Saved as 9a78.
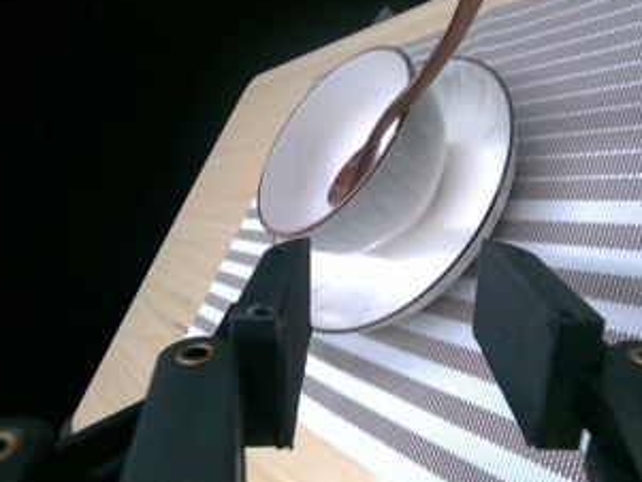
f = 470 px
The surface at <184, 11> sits 115 cm from the camera.
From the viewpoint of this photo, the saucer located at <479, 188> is 24 cm away.
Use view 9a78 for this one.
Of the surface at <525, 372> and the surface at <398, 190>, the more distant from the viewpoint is the surface at <398, 190>.
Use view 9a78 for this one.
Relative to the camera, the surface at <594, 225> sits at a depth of 19 cm.
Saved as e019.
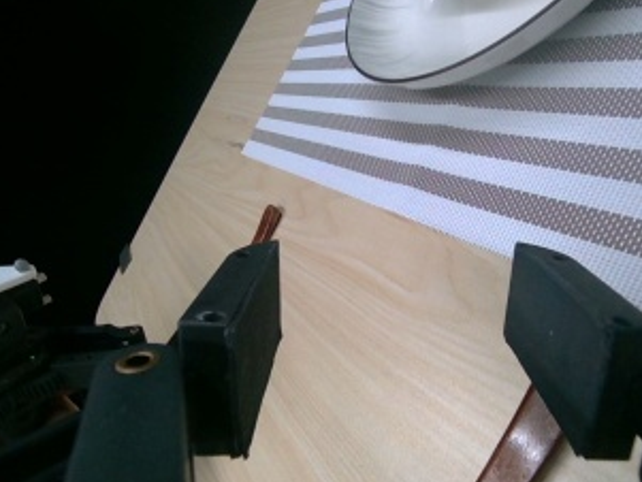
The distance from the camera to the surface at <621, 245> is 14 cm.
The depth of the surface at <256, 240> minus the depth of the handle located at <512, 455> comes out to 19 cm.
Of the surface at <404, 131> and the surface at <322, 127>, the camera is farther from the surface at <322, 127>.
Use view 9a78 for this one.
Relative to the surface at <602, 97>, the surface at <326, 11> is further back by 119 cm.
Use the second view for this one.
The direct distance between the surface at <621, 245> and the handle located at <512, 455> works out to 7 cm.
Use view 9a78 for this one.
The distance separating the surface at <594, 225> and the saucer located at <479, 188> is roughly 6 cm.
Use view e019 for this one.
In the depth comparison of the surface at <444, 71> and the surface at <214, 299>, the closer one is the surface at <214, 299>.
